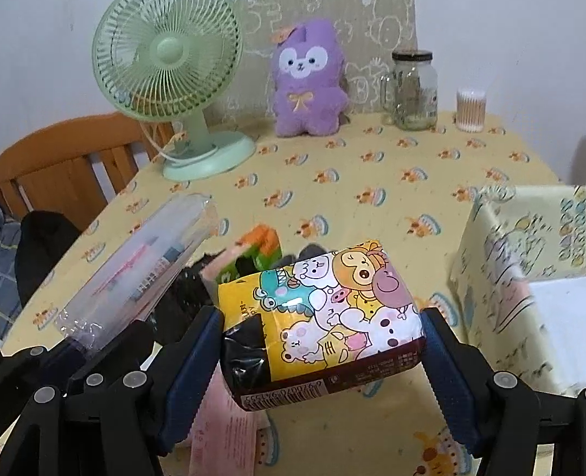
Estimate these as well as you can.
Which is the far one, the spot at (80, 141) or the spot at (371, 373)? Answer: spot at (80, 141)
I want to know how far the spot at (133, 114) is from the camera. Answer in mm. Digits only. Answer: 415
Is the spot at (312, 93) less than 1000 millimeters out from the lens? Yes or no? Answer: yes
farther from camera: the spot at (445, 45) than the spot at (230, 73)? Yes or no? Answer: yes
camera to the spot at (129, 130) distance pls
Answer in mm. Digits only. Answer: 711
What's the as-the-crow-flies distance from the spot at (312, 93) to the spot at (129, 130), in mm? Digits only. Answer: 464
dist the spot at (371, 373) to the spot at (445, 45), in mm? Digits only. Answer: 667
